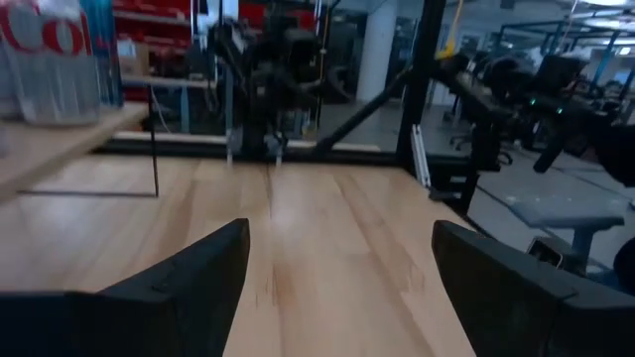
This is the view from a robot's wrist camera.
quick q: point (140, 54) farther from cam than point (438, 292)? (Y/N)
Y
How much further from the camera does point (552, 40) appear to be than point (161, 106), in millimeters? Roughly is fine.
approximately 1286 mm
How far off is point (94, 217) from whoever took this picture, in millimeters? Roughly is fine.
approximately 441 mm
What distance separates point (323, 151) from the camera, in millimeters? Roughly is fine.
approximately 752 mm
